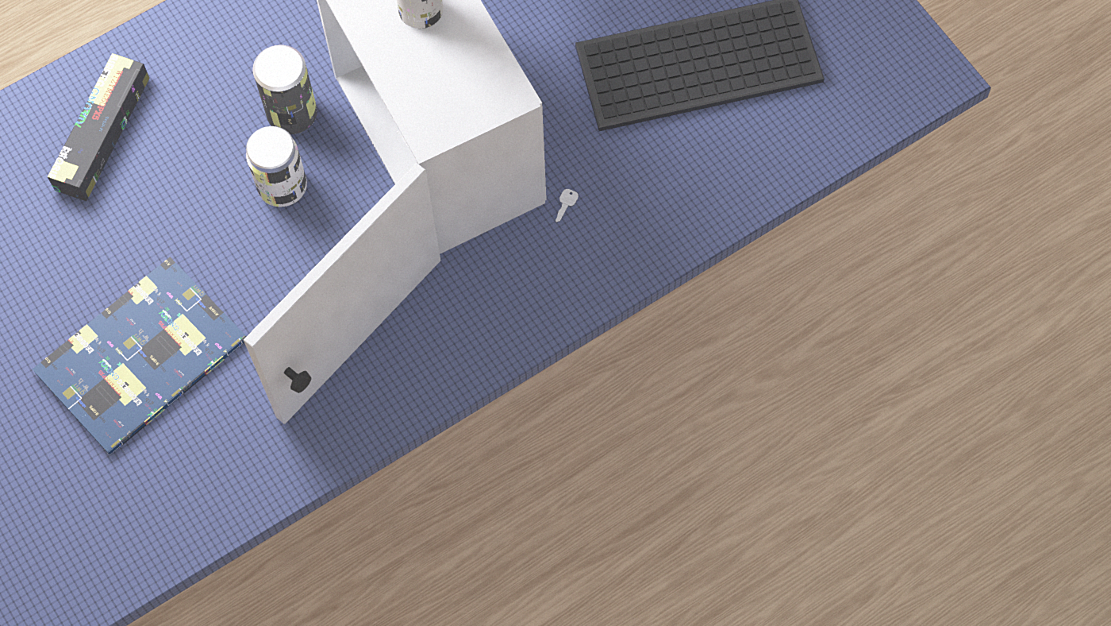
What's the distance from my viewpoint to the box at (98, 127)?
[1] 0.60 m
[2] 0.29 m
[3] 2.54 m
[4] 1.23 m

3

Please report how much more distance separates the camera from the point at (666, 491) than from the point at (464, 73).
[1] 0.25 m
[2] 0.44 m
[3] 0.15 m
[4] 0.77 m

4

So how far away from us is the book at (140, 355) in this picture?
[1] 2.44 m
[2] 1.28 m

1

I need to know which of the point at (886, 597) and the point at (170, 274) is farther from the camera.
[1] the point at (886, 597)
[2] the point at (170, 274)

1

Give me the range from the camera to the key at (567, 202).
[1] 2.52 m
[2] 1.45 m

1

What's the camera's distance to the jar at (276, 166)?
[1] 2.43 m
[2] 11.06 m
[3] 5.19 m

1

